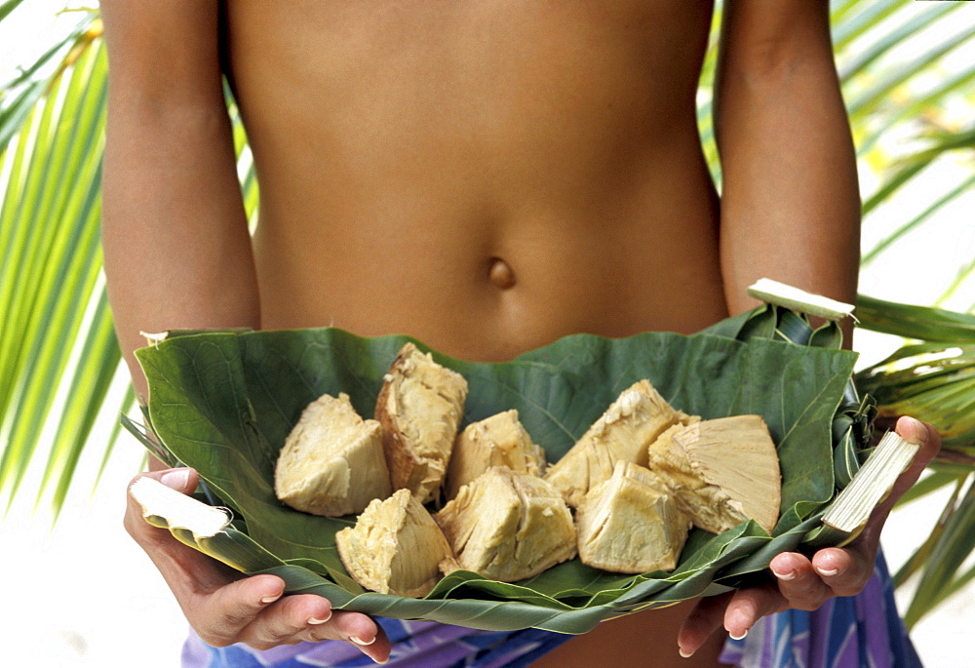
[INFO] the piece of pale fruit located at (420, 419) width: 4.7 centimeters
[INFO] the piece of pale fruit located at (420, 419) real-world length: 8.6 centimeters
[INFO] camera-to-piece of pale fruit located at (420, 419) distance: 77.8 centimeters
